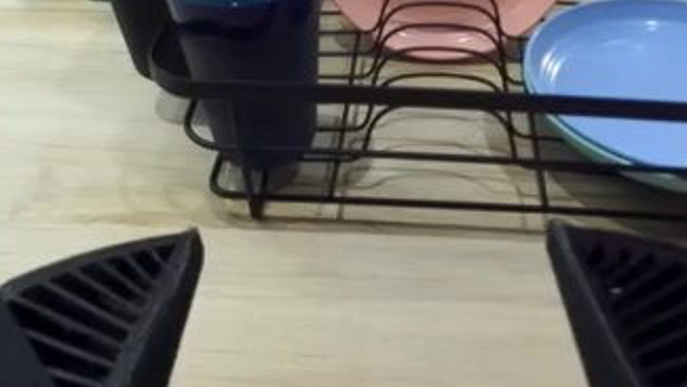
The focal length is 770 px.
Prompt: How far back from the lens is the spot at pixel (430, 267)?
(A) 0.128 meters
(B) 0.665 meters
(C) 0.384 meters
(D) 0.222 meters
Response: (C)

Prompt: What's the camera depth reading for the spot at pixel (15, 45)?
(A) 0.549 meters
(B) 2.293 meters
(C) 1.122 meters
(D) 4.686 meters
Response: (A)

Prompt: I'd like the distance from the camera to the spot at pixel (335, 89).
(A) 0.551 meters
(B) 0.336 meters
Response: (B)

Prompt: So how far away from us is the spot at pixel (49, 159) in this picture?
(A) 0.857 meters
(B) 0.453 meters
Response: (B)

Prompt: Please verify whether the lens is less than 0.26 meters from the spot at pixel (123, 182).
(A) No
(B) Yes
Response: (A)

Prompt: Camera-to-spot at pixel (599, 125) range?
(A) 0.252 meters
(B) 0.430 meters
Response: (B)

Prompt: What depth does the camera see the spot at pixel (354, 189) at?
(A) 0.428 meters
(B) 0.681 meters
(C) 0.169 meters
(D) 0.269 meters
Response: (A)

